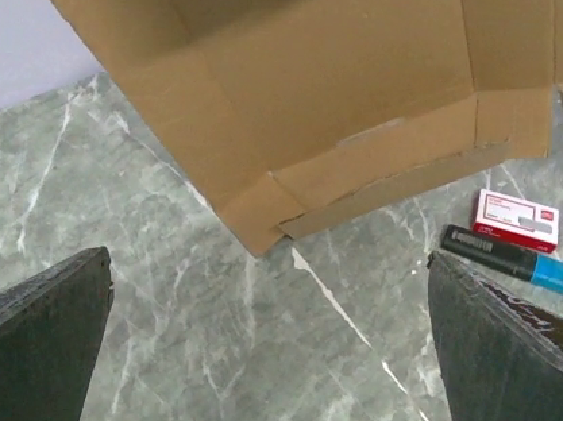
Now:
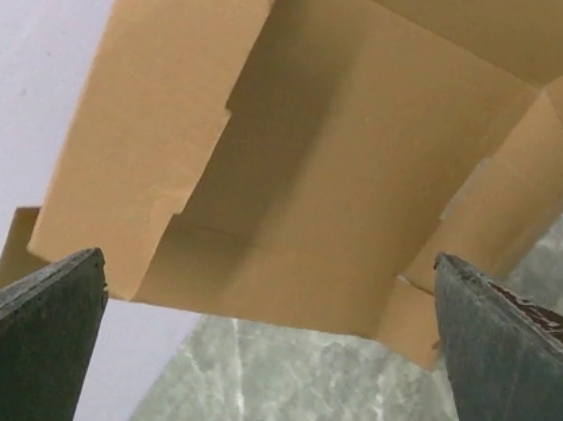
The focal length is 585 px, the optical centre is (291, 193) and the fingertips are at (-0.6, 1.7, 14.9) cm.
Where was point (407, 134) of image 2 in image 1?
[371, 53]
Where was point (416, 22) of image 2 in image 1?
out of view
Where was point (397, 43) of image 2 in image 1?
out of view
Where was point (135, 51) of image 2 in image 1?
out of view
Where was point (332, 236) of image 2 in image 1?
[253, 95]
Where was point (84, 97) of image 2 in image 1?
out of view
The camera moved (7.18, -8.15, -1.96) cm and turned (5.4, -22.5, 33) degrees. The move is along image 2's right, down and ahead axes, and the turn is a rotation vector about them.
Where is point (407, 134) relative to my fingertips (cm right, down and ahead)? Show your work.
In image 1: (371, 53)
Lens distortion: small
With the camera's turn undone = (371, 53) rotated by (-5.4, 22.5, -33) degrees = (525, 5)
Parallax in y = 5 − 134 = -129 px
Pixels from centre = 5 − 193 = -188 px
Depth = (focal length × move down − pixels from centre × move ahead) / parallax = (585 × (-8.15) − (-188) × (-1.96)) / (-129) = (-4767.75 − 368.48) / (-129) = -5136.23 / (-129) = 39.8 cm
Right of the camera = (x − centre x) × depth / focal length = (407 − 291) × 39.8 / 585 = 7.9 cm
Down from the camera = (y − centre y) × depth / focal length = (134 − 193) × 39.8 / 585 = -4.0 cm
Offset = (right, down, depth) − fingertips = (7.9, -4.0, 39.8) − (-0.6, 1.7, 14.9) = (8.5, -5.7, 24.9) cm
Would closing now pinch that exact spot? no
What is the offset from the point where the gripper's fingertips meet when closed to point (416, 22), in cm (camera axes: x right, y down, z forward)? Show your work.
In image 1: out of view, so can't triangulate
Depth ≈ 34.6 cm
Right of the camera = (x − centre x) × depth / focal length = (416 − 291) × 34.6 / 585 = 7.4 cm
Down from the camera = (y − centre y) × depth / focal length = (22 − 193) × 34.6 / 585 = -10.1 cm
Offset = (right, down, depth) − fingertips = (7.4, -10.1, 34.6) − (-0.6, 1.7, 14.9) = (8.0, -11.8, 19.7) cm
Would closing now pinch that exact spot? no
